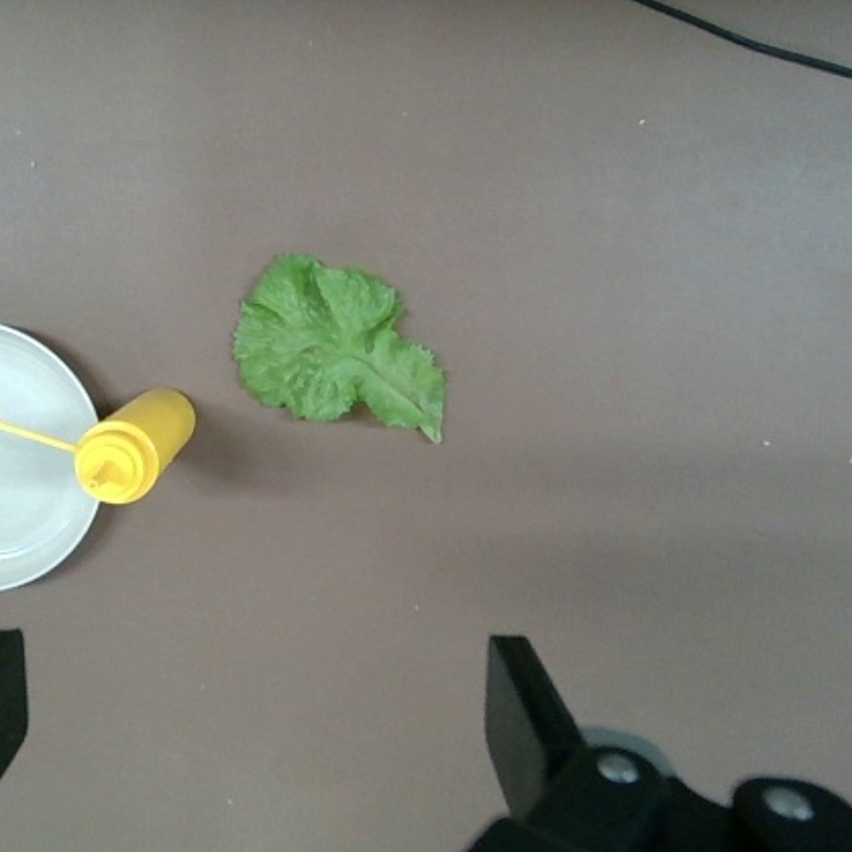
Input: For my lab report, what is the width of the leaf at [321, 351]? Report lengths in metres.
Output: 0.141m.
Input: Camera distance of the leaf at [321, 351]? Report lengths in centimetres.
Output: 55.7cm.
